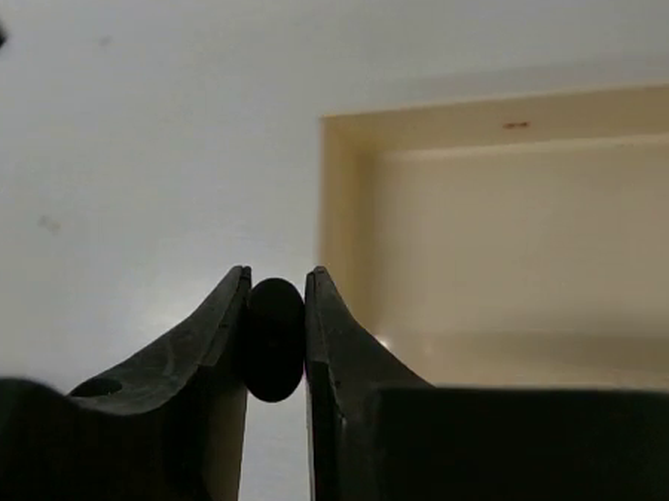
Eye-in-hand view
Q1. Could you tell me how far apart the spot at x=116, y=207 and the spot at x=354, y=170 really are (m)?
A1. 0.21 m

Q2. Compare the depth of the spot at x=118, y=168 and the spot at x=354, y=170. Which is farther?
A2. the spot at x=118, y=168

Q3. Please tell me the depth of the spot at x=116, y=207 as seen from the camera. Report lengths in m.
A3. 0.46 m

Q4. closer one? the spot at x=623, y=363 / the spot at x=196, y=486
A4. the spot at x=196, y=486

Q5. depth from camera for the spot at x=656, y=359
Report lengths in m.
A5. 0.34 m

Q6. Give the depth of the spot at x=645, y=179 relative to the camera. Report lengths in m.
A6. 0.35 m

Q7. How far is the spot at x=645, y=179 to the spot at x=623, y=363 (m)?
A7. 0.11 m

